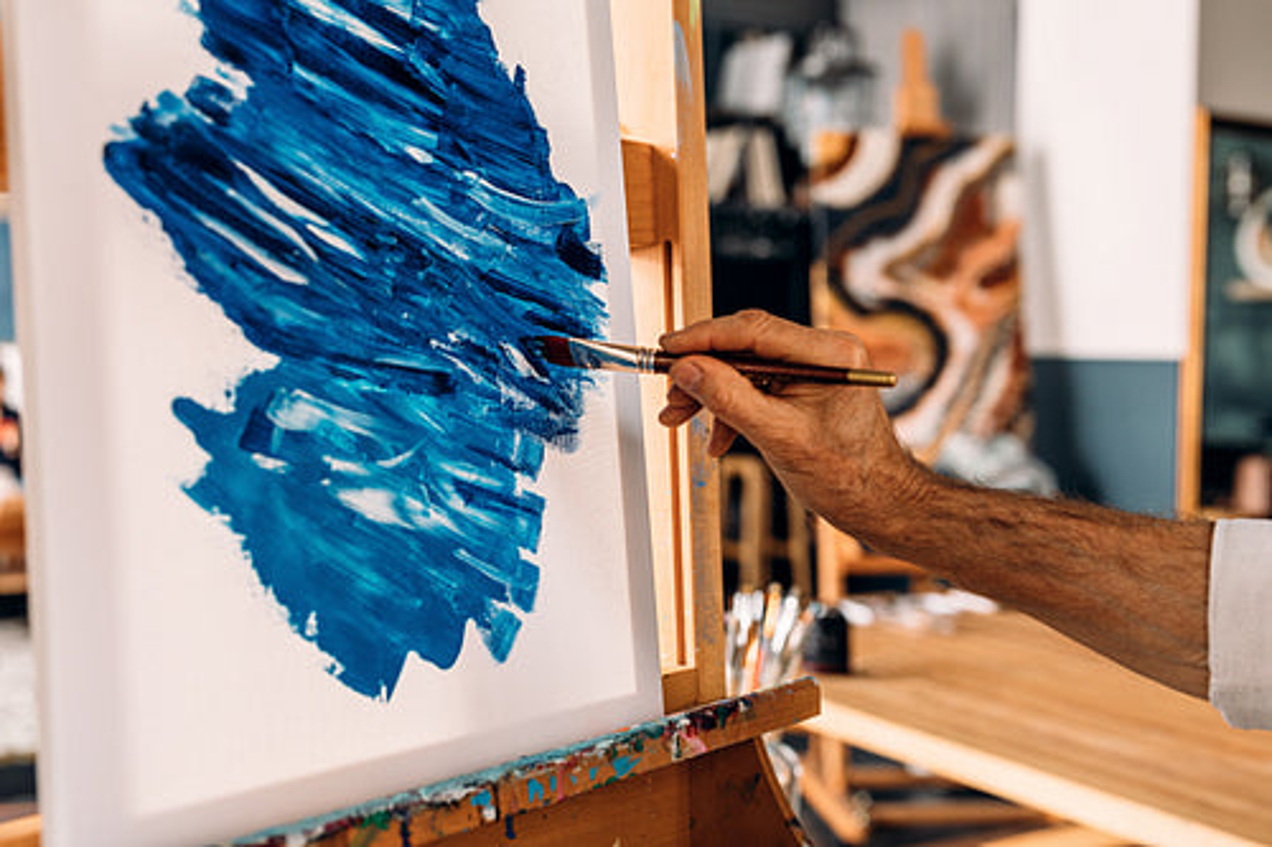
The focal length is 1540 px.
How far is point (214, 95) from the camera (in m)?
0.68
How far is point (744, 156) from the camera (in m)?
2.69
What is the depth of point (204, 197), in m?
0.67
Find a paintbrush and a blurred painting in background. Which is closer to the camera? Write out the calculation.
Paintbrush: pixel (665, 362), depth ≈ 79.9 cm
Blurred painting in background: pixel (932, 291), depth ≈ 227.7 cm
Comparison: 79.9 < 227.7
Closer: paintbrush
